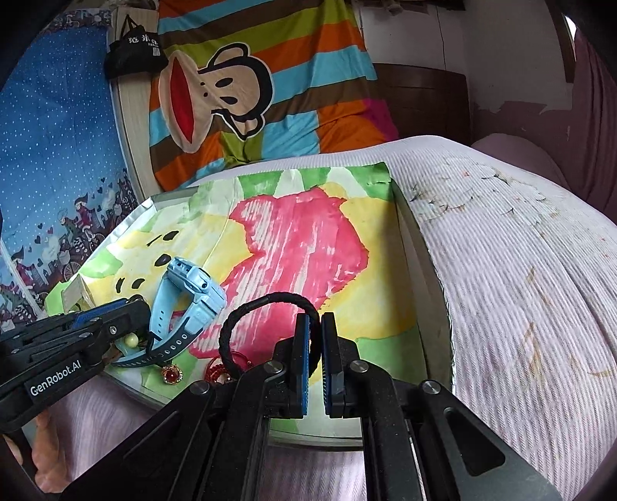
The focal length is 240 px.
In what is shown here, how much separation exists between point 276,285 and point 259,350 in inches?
2.23

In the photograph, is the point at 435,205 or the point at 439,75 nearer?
the point at 435,205

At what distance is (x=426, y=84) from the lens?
1010 millimetres

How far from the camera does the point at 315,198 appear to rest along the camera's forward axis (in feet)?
0.81

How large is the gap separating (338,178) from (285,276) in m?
0.13

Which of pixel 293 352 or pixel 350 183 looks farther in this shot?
pixel 350 183

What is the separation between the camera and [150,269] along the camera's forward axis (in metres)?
0.21

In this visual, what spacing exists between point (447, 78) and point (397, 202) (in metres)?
1.50

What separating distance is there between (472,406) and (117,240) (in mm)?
391

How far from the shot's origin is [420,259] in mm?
155

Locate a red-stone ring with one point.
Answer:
[172, 374]

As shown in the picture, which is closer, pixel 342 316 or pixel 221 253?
pixel 342 316

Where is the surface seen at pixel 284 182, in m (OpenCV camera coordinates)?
(-0.030, -0.089, 0.261)

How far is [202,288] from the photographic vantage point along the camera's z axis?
13.8cm

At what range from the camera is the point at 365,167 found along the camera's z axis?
24.5 centimetres

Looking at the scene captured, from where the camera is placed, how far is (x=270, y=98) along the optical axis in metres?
1.05

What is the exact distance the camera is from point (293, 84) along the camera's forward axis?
1.01 metres

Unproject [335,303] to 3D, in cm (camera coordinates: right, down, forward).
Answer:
(1.8, 3.0, 16.4)

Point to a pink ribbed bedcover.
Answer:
(521, 278)

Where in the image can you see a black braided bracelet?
(245, 309)
